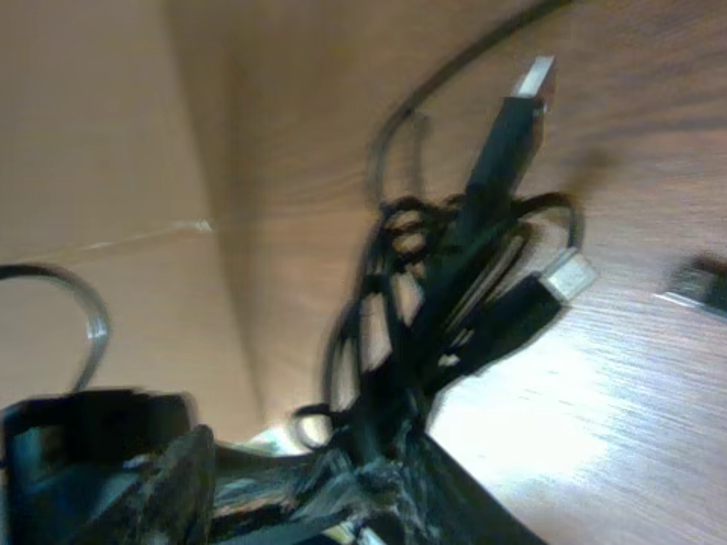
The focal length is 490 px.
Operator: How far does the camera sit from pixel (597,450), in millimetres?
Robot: Close to 260 mm.
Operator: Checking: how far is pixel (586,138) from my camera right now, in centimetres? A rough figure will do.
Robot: Estimated at 22 cm.
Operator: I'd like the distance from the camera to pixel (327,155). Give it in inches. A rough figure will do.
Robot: The camera is 17 in from pixel (327,155).
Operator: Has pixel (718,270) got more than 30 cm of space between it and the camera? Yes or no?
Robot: no
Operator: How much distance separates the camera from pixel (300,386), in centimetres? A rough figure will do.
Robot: The camera is 65 cm from pixel (300,386).
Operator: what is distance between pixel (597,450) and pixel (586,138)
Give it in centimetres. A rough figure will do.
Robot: Around 15 cm, point to point.
